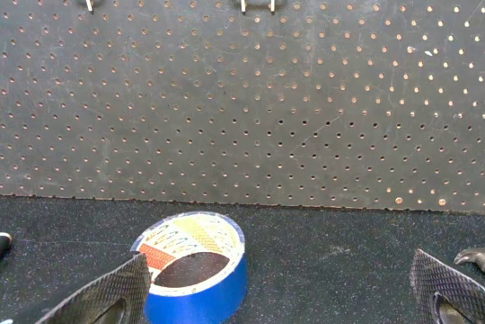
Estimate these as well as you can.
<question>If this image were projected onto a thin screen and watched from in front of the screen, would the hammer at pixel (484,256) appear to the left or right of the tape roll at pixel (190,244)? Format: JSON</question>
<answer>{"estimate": "right"}</answer>
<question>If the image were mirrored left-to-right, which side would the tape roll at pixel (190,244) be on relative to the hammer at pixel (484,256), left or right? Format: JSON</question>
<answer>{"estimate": "right"}</answer>
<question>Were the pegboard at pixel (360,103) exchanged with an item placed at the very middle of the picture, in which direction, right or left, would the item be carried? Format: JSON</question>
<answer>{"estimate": "right"}</answer>
